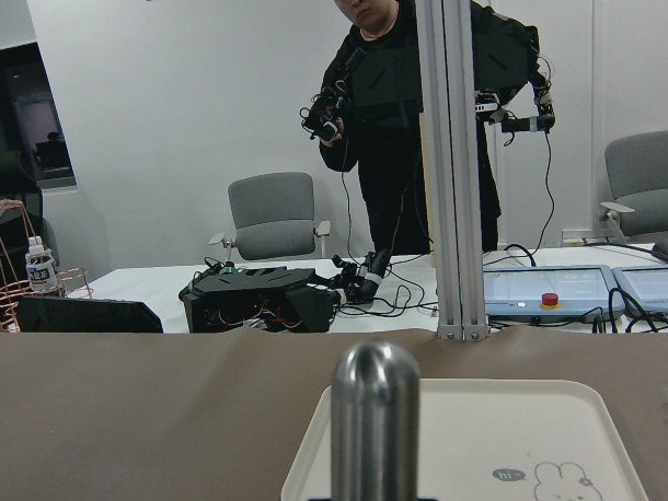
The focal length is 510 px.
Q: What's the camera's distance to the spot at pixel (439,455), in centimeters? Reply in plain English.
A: From where the picture was taken, the spot at pixel (439,455) is about 49.9 cm away.
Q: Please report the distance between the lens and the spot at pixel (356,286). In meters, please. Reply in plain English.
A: Measured from the camera, the spot at pixel (356,286) is 1.160 m away.
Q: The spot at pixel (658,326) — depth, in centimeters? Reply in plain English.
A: From the lens, the spot at pixel (658,326) is about 88.8 cm away.
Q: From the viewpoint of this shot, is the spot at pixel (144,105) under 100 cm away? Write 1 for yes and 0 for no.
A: 0
